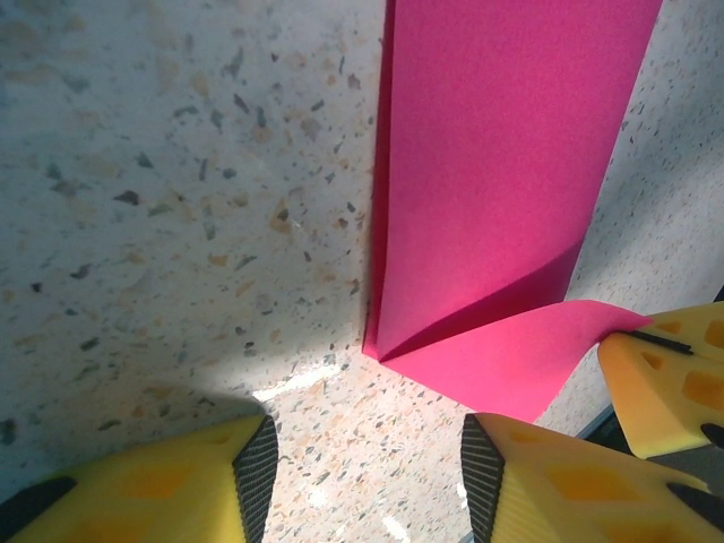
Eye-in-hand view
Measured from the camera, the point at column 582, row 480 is 7 centimetres away.
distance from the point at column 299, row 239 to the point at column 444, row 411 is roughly 10 centimetres
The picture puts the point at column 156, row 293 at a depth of 6 centimetres.
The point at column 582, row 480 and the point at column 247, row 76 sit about 8 centimetres from each other.
